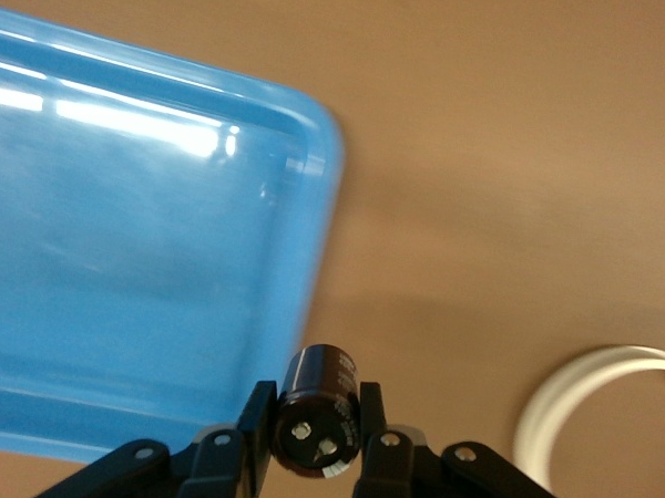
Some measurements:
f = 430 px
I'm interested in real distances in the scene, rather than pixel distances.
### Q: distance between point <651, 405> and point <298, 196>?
Close to 0.331 metres.

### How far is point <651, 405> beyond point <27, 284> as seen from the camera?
Roughly 0.051 metres.

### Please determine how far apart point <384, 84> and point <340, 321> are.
About 0.163 metres, straight-line.

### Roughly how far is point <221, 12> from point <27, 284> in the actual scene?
Straight line: 0.216 metres.

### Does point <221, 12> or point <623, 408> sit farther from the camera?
Point <623, 408>, by depth.

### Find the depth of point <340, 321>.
0.307 metres or so.

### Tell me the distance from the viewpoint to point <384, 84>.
Looks like 0.276 metres.

